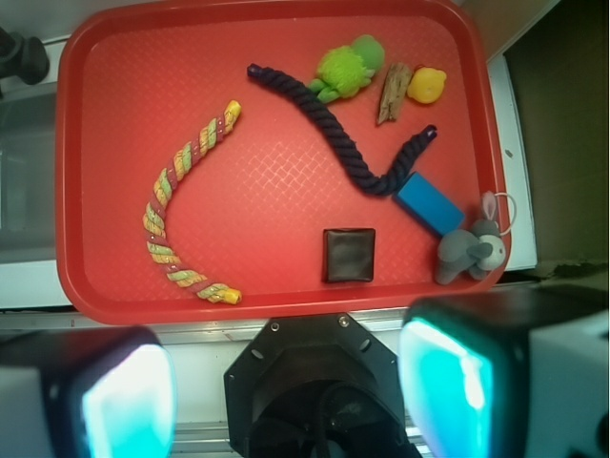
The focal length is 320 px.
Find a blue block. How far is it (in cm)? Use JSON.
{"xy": [428, 203], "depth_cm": 27.3}
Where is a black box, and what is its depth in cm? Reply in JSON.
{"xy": [348, 256], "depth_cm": 26.4}
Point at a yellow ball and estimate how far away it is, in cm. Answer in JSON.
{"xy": [426, 85], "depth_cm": 27.6}
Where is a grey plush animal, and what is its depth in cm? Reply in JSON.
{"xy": [468, 250], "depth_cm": 24.7}
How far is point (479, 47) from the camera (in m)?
0.281
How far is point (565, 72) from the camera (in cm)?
24.1
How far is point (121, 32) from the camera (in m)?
0.294
